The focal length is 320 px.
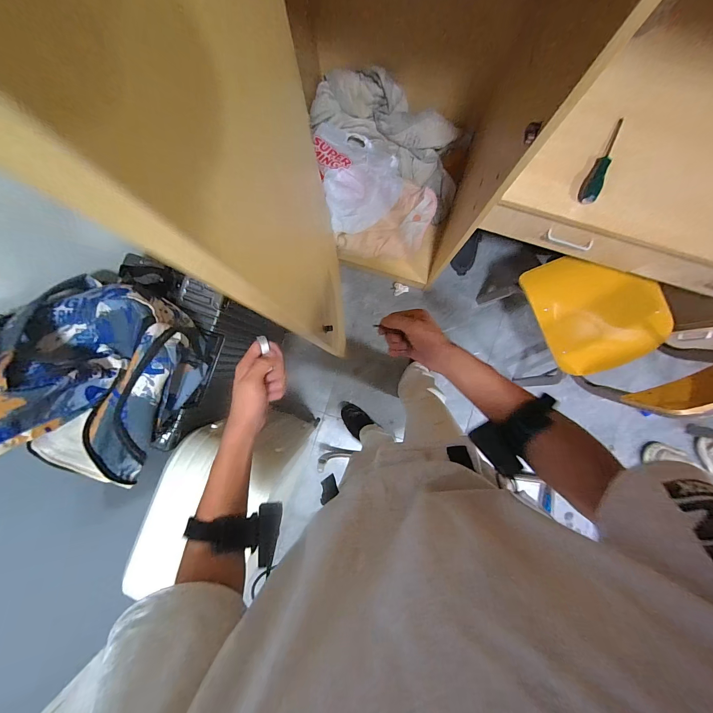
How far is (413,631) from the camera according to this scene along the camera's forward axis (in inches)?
8.12

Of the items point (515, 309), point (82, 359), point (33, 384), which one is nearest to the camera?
point (33, 384)

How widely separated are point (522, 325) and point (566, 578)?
1.231 meters

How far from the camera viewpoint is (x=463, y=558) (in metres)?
0.252

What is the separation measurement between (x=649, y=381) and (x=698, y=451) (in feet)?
1.063

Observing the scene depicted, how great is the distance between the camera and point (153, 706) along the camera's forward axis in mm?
217

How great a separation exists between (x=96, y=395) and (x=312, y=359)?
2.757ft

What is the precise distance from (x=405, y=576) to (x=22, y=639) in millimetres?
1214

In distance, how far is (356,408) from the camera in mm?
1279

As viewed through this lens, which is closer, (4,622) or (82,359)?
(82,359)

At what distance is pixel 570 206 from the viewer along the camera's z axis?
2.097 feet

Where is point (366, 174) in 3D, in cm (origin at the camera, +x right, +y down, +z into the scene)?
(3.2, -57.2, 100.4)

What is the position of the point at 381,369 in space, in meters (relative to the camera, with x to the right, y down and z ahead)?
(0.104, 0.053, 1.339)

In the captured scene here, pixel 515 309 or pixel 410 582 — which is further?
pixel 515 309

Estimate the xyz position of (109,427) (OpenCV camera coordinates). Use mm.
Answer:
(-413, 118, 534)

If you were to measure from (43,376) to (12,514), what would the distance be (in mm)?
684

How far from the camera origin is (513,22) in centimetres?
88.0

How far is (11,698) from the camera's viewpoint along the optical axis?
2.638ft

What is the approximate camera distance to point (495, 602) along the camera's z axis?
8.08 inches

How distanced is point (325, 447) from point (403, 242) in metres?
0.858

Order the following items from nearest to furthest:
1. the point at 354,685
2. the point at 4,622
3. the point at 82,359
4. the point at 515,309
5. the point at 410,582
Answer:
the point at 354,685, the point at 410,582, the point at 82,359, the point at 4,622, the point at 515,309

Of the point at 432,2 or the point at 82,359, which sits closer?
the point at 82,359

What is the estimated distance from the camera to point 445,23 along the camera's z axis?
975 millimetres
